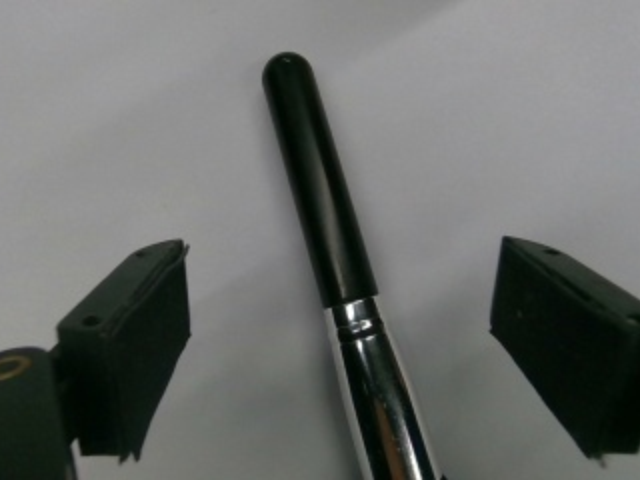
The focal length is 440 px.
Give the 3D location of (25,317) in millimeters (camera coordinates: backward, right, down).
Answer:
(-136, -97, 25)

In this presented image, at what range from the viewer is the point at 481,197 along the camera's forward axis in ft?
0.459

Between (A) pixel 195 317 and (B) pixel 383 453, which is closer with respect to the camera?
(B) pixel 383 453

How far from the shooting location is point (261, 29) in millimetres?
148

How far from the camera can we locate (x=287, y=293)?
0.137 metres

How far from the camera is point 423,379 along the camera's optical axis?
133 mm

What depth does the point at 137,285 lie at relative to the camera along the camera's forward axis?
73mm

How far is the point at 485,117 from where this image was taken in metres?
0.143

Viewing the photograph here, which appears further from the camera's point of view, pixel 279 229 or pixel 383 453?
pixel 279 229

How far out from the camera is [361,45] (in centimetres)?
14.7

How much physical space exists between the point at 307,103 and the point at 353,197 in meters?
0.033

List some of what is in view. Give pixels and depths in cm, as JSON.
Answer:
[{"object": "brush", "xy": [327, 211], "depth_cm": 12.5}]

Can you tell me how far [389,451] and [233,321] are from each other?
58 mm

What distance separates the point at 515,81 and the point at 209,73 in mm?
102

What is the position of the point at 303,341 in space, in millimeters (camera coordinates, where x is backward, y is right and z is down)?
(-135, -6, 31)

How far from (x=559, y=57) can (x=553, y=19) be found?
0.53 inches

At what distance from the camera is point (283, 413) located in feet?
0.433

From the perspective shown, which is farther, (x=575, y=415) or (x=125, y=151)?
(x=125, y=151)
